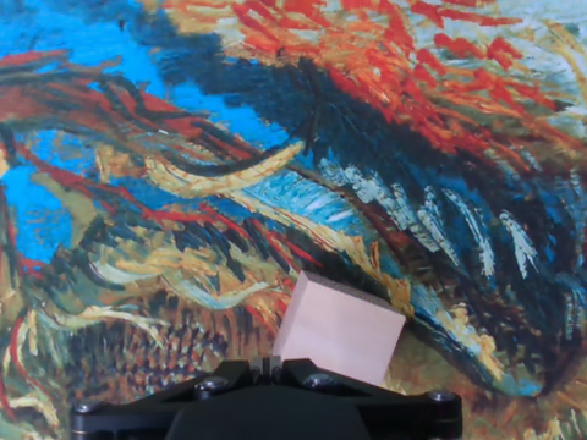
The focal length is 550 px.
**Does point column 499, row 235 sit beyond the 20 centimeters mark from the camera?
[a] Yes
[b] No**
a

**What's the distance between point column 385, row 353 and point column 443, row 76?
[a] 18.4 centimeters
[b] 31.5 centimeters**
a

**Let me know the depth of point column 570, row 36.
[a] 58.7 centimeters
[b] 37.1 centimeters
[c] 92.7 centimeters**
b

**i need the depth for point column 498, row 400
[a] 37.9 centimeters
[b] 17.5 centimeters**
a

